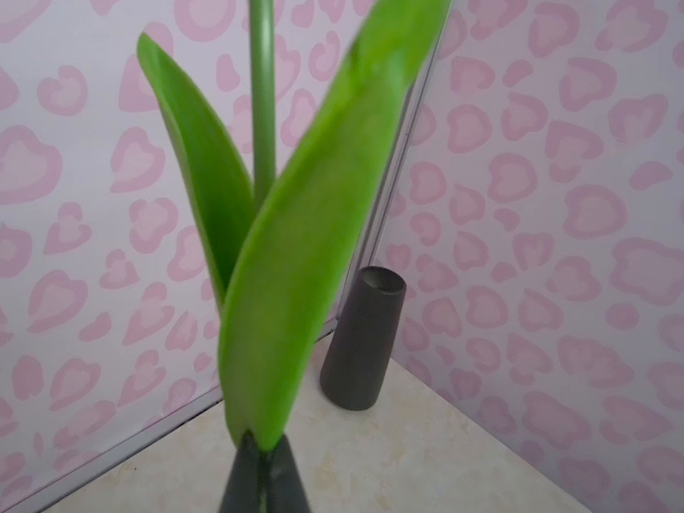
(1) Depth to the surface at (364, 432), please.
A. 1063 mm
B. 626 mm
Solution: B. 626 mm
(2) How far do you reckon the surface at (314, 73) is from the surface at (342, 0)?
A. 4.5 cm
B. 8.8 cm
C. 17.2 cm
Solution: B. 8.8 cm
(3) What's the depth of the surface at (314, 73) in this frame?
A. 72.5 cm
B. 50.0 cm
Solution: B. 50.0 cm
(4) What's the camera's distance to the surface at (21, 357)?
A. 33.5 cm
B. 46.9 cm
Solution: A. 33.5 cm
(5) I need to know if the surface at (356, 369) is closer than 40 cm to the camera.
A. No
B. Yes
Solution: A. No
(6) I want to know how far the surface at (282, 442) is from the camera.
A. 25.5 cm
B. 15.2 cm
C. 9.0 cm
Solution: C. 9.0 cm
